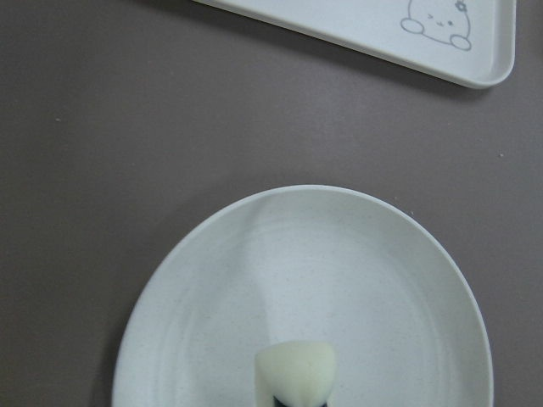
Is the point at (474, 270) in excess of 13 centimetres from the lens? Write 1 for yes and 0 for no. 1
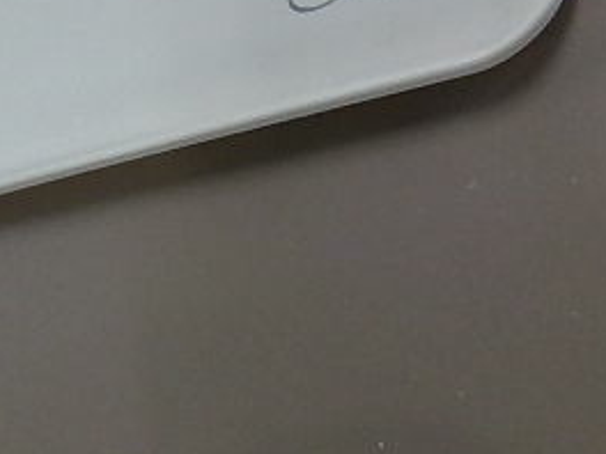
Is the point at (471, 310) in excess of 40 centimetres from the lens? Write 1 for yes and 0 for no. 0
